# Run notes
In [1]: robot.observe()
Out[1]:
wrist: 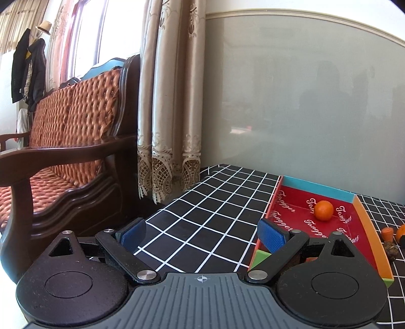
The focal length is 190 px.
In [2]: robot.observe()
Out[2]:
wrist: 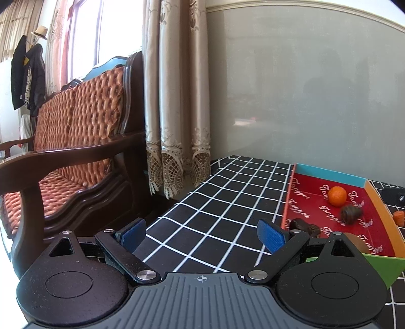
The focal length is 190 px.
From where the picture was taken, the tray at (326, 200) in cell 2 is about 0.30 m away.
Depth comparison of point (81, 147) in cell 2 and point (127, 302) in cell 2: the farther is point (81, 147) in cell 2.
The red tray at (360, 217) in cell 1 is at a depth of 0.22 m.
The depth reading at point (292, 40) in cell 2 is 0.40 m.
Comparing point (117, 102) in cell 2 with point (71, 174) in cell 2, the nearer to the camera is point (117, 102) in cell 2.
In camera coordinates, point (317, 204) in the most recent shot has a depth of 0.29 m.
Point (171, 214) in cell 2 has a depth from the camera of 0.28 m.
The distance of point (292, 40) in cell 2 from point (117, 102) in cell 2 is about 0.61 m.
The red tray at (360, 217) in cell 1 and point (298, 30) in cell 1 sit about 0.53 m from each other.
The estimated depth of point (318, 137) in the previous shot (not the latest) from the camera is 0.46 m.
